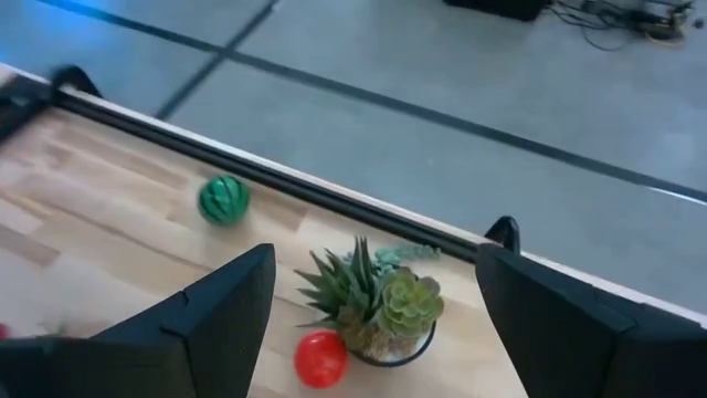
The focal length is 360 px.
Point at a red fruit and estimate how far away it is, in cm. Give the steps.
Pixel: (320, 357)
Endpoints: (294, 358), (347, 358)
Apparent span = 347 - 294 = 53 px
Physical span ≈ 5.2 cm
Distance from the camera = focal length * physical span / apparent span = 360 * 5.2 / 53 = 35.3 cm
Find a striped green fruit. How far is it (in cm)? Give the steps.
Pixel: (222, 199)
Endpoints: (198, 200), (249, 200)
Apparent span = 249 - 198 = 51 px
Physical span ≈ 5.8 cm
Distance from the camera = focal length * physical span / apparent span = 360 * 5.8 / 51 = 40.9 cm
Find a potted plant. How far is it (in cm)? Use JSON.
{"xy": [376, 304], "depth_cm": 33.1}
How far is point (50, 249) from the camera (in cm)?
43.4
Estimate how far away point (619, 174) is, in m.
1.646
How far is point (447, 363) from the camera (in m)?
0.386
